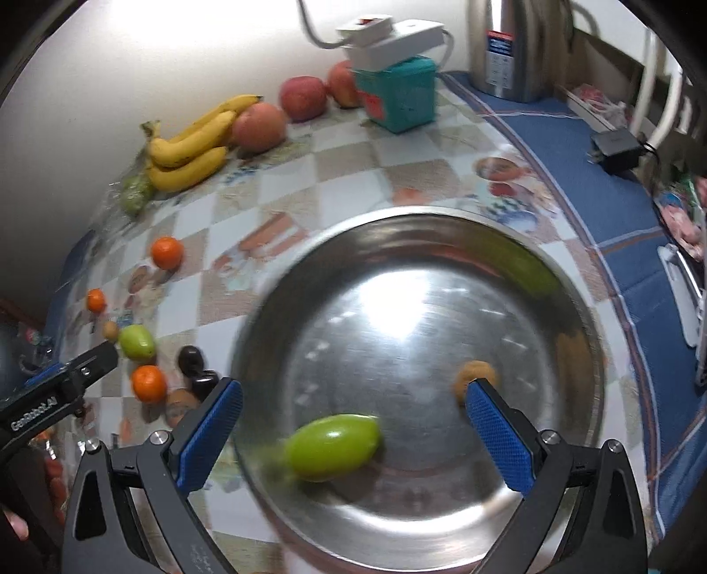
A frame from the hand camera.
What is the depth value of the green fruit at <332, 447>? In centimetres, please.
It's roughly 12.7 cm from the lens.
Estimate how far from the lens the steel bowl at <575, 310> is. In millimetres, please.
Estimated at 125 mm.
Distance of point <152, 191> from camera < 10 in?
no
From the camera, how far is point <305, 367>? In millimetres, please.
182 mm or so.
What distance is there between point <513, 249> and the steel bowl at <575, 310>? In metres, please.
Roughly 0.058 m in a straight line.
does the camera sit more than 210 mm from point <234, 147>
yes
